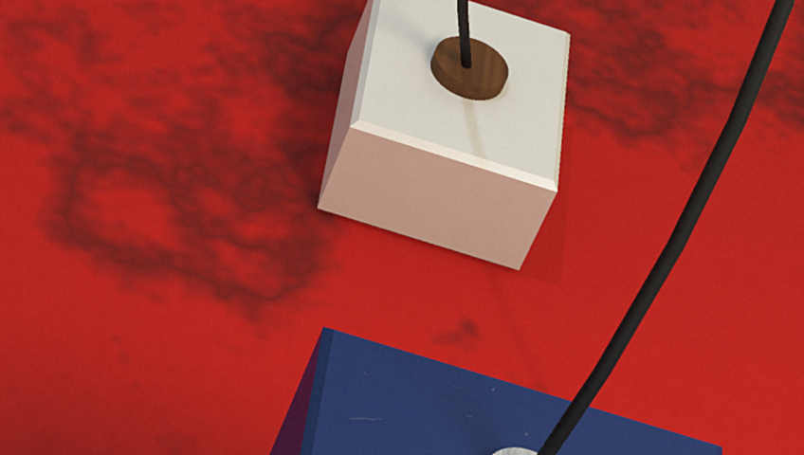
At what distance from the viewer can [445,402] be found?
1.660ft

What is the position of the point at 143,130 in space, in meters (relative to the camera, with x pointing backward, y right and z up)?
(-0.745, -0.079, 0.030)

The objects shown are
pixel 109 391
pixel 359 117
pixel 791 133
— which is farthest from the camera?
pixel 791 133

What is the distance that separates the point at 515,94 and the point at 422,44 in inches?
1.30

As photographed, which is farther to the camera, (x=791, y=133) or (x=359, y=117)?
(x=791, y=133)

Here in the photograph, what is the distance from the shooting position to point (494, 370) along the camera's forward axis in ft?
2.354

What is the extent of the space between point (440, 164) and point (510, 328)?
0.178 feet

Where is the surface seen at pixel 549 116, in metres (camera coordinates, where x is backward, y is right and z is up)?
(-0.749, 0.045, 0.034)

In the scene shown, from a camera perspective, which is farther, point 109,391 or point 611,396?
point 611,396

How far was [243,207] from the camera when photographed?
2.409ft

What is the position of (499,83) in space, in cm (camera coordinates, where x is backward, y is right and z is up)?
(-74.4, 3.0, 4.4)

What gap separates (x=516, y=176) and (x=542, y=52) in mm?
62

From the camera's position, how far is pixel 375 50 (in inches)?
29.35

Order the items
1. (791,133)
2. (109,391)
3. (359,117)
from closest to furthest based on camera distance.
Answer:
1. (109,391)
2. (359,117)
3. (791,133)

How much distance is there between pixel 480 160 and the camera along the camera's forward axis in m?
0.724

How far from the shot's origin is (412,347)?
714 mm

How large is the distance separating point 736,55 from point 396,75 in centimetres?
18.0

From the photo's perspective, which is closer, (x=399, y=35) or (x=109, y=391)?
(x=109, y=391)

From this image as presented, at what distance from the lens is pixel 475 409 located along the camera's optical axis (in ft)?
1.665

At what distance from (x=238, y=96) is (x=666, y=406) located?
0.548 feet

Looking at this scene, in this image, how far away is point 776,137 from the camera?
84.4cm

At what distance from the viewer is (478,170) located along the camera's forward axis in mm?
725

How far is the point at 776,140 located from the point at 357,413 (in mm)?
380
